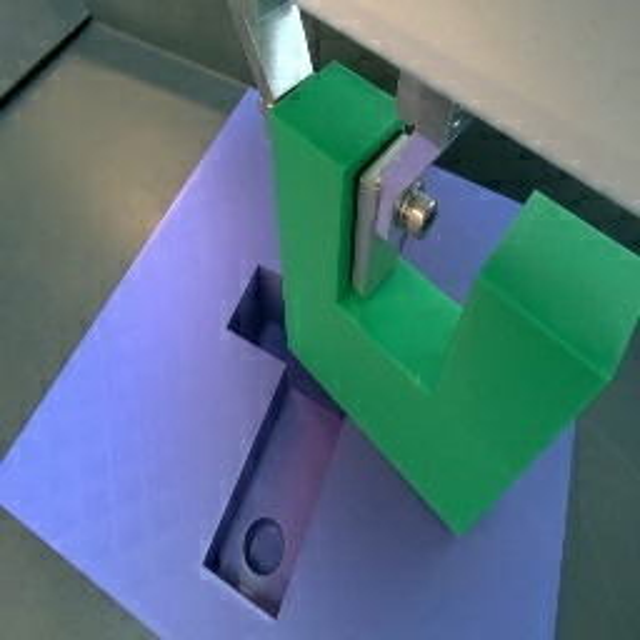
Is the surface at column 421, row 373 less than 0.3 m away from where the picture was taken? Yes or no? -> Yes.
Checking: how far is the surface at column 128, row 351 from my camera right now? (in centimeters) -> 19.2 cm.
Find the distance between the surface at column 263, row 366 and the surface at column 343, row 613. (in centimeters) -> 8.7 cm.
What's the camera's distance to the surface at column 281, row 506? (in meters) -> 0.184 m.
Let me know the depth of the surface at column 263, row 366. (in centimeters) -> 19.0 cm.
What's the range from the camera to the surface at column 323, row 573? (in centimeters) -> 15.5 cm.
